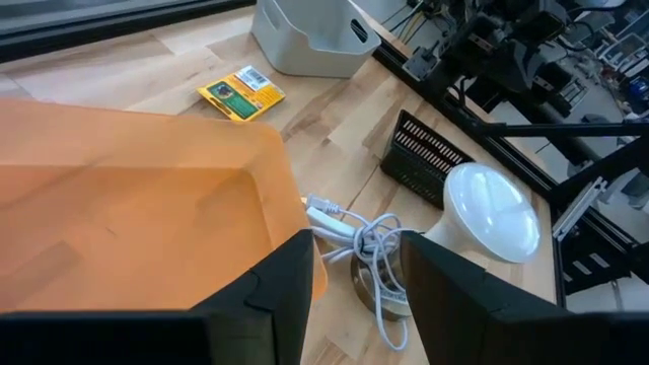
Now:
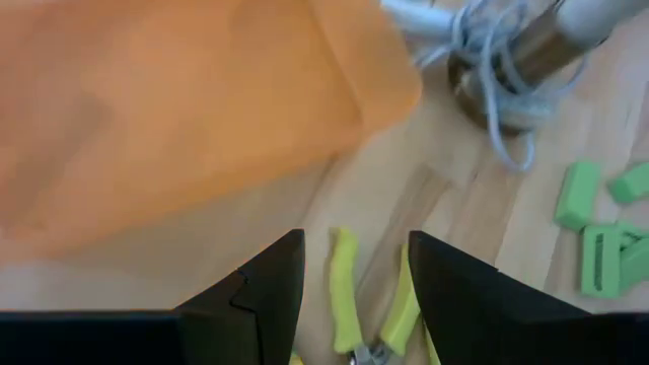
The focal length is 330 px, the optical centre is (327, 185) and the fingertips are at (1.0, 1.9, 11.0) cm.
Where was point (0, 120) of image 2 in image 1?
out of view
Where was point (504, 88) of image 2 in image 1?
[385, 285]
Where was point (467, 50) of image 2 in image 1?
[363, 255]
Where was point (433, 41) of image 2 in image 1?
[342, 244]
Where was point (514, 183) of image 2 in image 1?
[395, 359]
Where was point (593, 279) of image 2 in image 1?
out of view
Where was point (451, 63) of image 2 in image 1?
[353, 260]
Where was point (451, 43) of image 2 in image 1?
[353, 248]
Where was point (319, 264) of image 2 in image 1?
out of view
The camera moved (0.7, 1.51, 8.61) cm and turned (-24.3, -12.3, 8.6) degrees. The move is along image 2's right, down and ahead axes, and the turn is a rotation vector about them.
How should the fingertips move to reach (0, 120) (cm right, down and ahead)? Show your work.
Match in image 1: out of view, so can't triangulate
Depth ≈ 19.7 cm
Right of the camera ≈ -19.8 cm
Down from the camera ≈ -4.0 cm
From the fingertips = (right, down, depth) - fingertips = (-19.8, -4.0, 19.7) - (1.0, 1.9, 11.0) = (-20.8, -5.9, 8.7) cm
Between the fingers? no
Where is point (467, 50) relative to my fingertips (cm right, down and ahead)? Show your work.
Match in image 1: (363, 255)
Lens distortion: small
With the camera's turn undone = (363, 255) rotated by (24.3, 12.3, -8.6) degrees = (439, 101)
Disparity in y = 101 - 50 = 51 px
Pixels from centre = 101 - 185 = -84 px
Depth = (focal length · move down - pixels from centre · move ahead) / disparity = (330 · 1.51 - (-84) · 8.61) / 51 = (498.3 - (-723.24)) / 51 = 1221.54 / 51 = 24.0 cm
Right of the camera ≈ 10.3 cm
Down from the camera ≈ -9.9 cm
From the fingertips = (right, down, depth) - fingertips = (10.3, -9.9, 24.0) - (1.0, 1.9, 11.0) = (9.3, -11.8, 13.0) cm
Between the fingers? no
